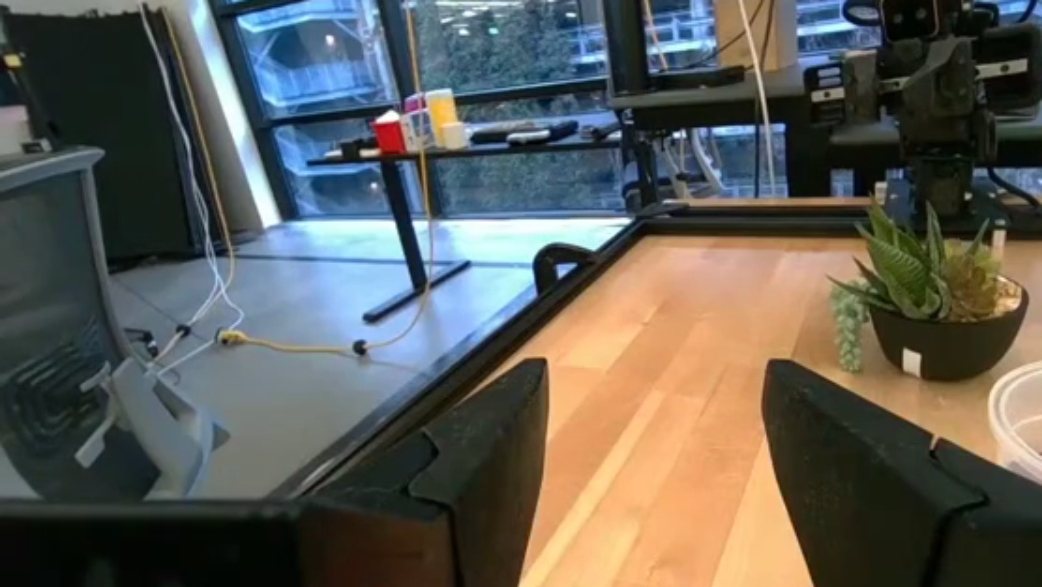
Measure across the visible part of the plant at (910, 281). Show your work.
True span ≈ 12.2 cm
Opposite edges: (831, 293), (998, 268)
Apparent span = sqrt((998 - 831)^2 + (293 - 268)^2) = 169 px
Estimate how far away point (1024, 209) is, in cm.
66.3
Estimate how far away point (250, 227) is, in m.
3.607
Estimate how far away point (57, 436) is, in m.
0.922
